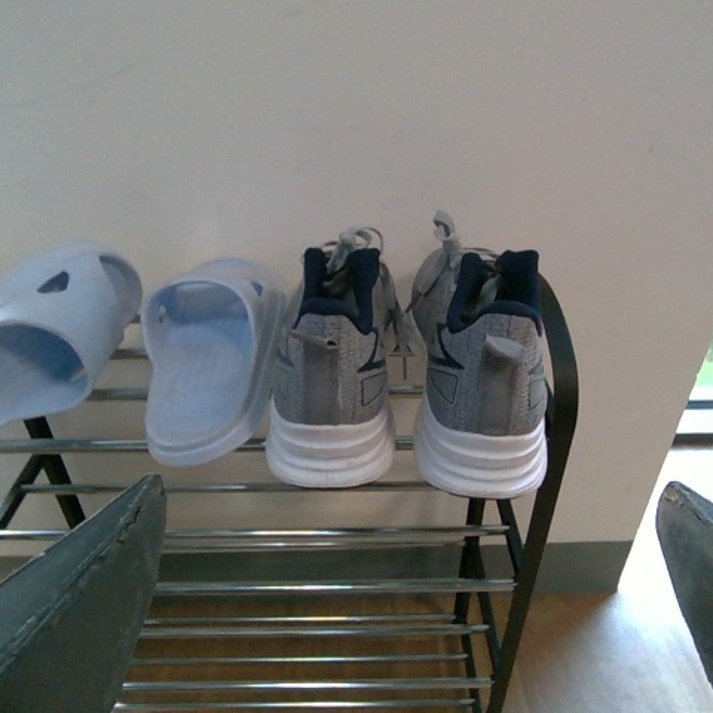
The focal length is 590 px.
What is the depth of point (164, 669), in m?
0.813
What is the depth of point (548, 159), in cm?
50.5
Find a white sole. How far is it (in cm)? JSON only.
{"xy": [464, 464], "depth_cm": 32.7}
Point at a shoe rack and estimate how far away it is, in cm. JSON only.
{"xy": [421, 649], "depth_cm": 84.8}
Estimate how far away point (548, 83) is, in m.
0.473
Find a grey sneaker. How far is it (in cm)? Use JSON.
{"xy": [480, 422], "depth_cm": 31.9}
